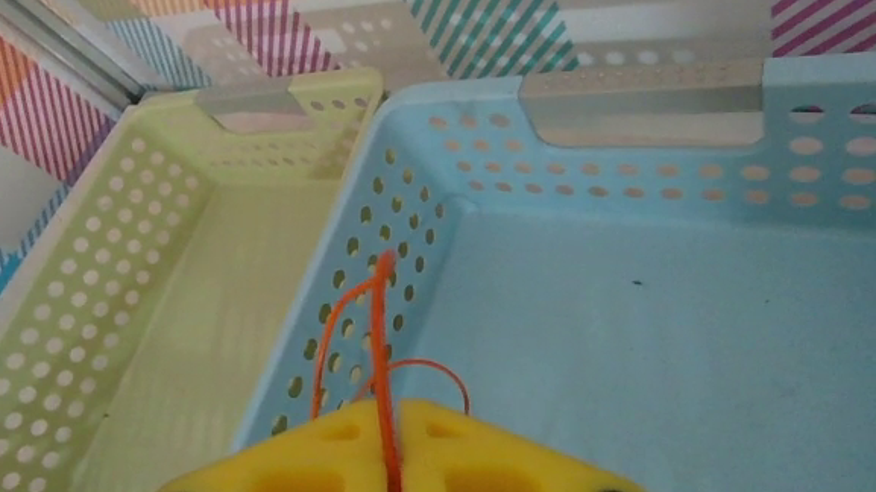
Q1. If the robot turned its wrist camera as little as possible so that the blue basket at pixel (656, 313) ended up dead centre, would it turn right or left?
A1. Right

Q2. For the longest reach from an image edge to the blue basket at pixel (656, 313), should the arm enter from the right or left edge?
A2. Left

